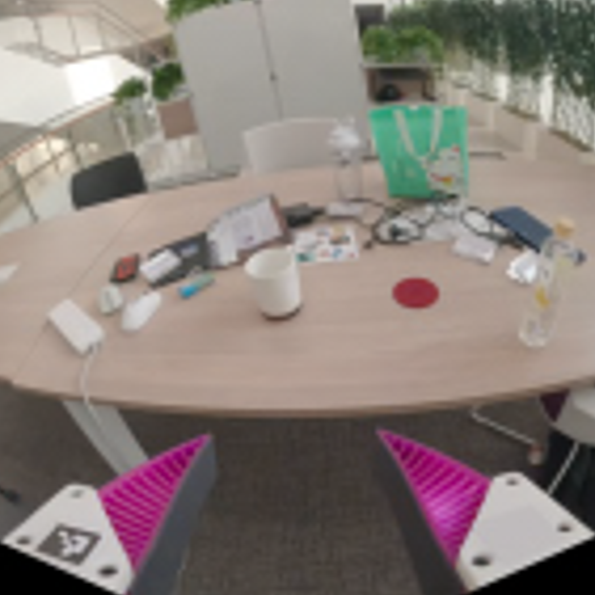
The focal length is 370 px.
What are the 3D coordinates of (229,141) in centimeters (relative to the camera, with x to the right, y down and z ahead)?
(-60.8, -141.9, 311.2)

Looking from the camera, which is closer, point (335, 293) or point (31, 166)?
point (335, 293)

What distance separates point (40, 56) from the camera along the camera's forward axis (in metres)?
3.030

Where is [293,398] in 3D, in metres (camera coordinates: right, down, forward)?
(-0.006, 0.153, 0.546)

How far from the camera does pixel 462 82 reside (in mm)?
4186

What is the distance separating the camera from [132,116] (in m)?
3.060

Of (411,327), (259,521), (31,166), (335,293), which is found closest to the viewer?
(411,327)

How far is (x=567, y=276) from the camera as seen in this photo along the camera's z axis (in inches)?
17.10

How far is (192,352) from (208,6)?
321.2cm

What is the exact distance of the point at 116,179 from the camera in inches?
66.81

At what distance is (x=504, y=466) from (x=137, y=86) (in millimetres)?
3900

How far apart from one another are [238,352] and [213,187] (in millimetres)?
843

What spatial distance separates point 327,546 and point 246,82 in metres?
3.239

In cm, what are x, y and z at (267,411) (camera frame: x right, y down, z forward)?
(-4.4, 17.2, 54.1)

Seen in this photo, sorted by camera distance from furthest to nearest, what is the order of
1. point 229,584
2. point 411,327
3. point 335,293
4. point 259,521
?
point 259,521, point 229,584, point 335,293, point 411,327

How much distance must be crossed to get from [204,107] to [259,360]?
301.1cm

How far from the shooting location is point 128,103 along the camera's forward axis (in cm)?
294.5

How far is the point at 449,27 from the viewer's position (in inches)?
144.48

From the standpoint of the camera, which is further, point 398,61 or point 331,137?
point 398,61

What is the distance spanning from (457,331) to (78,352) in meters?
0.767

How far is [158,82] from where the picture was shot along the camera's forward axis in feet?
9.547

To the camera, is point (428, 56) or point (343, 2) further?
point (428, 56)

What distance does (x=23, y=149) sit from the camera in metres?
3.200
